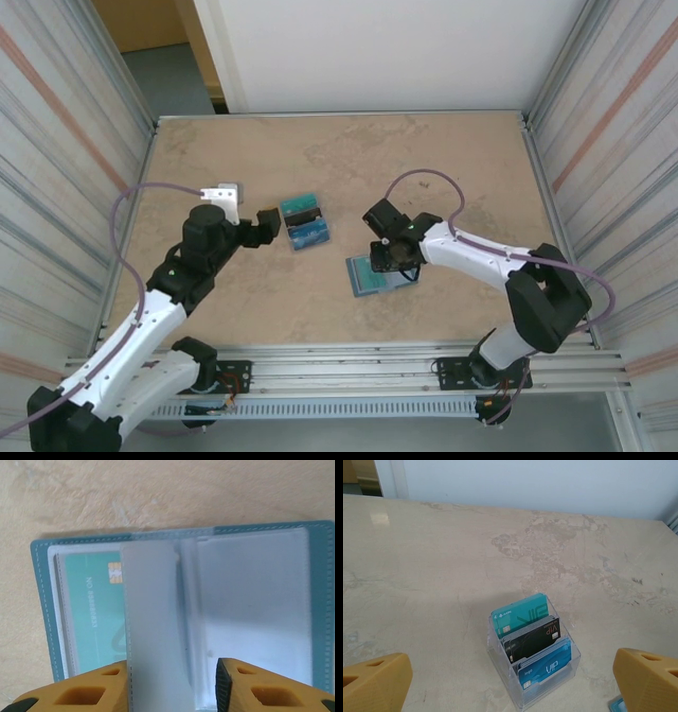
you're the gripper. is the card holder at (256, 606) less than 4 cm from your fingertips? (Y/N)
N
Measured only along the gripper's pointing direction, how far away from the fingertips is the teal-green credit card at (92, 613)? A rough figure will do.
4 cm
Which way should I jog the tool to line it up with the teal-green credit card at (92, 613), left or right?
Left
